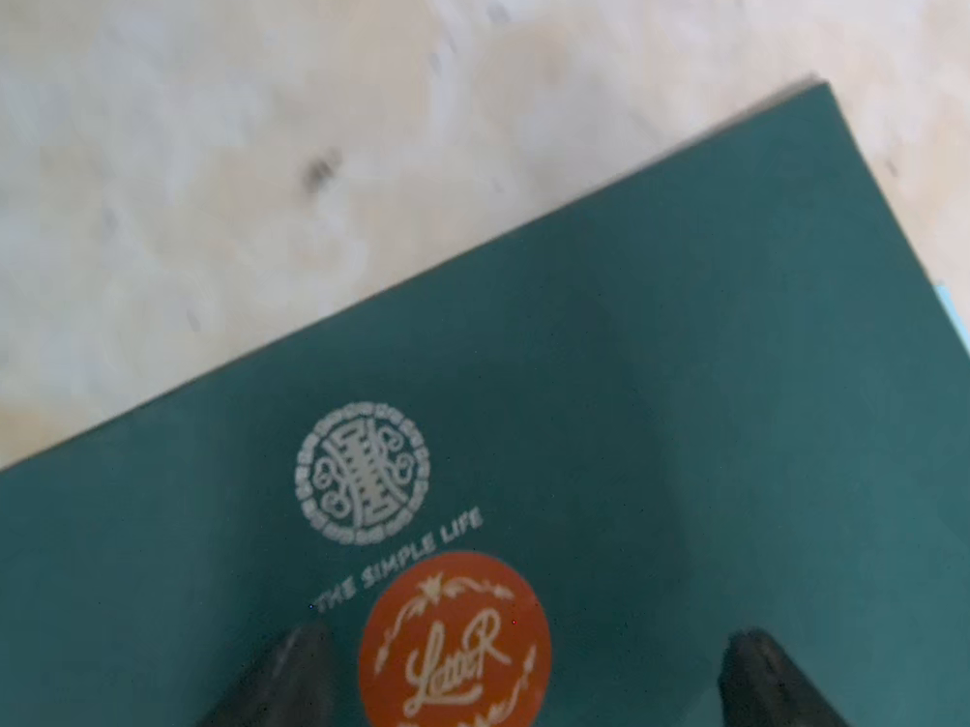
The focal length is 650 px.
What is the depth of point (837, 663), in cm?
11.1
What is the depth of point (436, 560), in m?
0.10
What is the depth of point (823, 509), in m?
0.12
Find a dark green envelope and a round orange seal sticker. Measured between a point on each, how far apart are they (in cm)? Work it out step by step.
Dark green envelope: pixel (543, 416), depth ~ 10.5 cm
Round orange seal sticker: pixel (456, 662), depth ~ 9.4 cm
Gap in the image plane ~ 3.4 cm
Depth gap = 10.5 - 9.4 = 1.1 cm
Total distance = sqrt(gap in the image plane**2 + depth gap**2) = sqrt(3.4**2 + 1.1**2) = 3.6 cm
